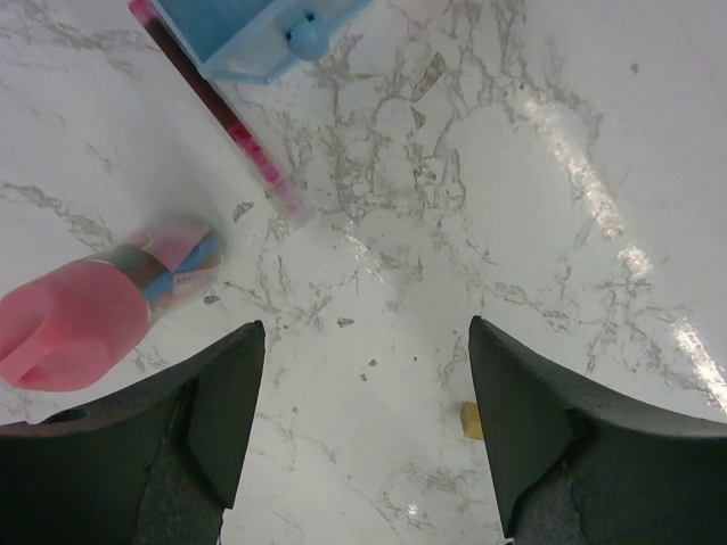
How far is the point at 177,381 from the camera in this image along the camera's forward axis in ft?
0.308

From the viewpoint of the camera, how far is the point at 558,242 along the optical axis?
257 millimetres

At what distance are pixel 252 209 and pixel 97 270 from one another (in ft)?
0.346

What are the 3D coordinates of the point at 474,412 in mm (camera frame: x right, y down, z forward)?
(71, 90, 284)

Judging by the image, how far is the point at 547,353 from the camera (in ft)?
0.916

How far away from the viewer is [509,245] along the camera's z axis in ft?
0.849

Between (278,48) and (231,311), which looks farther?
(231,311)

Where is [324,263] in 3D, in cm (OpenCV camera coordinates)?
(-2.3, -0.5, 26.9)

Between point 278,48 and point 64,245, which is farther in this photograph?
point 64,245

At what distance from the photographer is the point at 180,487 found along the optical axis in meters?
0.086

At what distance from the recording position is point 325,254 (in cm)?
26.7

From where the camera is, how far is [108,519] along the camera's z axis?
0.066m

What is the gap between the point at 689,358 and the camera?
275 mm

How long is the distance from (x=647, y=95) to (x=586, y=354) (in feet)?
0.502

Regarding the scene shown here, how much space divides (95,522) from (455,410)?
0.850ft

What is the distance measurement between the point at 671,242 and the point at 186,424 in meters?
0.273

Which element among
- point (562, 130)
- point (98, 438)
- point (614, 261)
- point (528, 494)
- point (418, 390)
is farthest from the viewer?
point (418, 390)

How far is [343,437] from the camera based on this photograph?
30.8cm

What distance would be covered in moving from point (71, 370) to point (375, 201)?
166 millimetres

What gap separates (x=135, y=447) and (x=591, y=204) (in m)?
0.252

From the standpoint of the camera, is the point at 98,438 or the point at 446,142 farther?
the point at 446,142

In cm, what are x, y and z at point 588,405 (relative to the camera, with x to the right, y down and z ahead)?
(3.9, 2.3, 7.7)

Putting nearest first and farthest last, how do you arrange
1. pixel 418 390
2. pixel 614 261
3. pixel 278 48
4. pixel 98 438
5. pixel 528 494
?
pixel 98 438 < pixel 528 494 < pixel 278 48 < pixel 614 261 < pixel 418 390
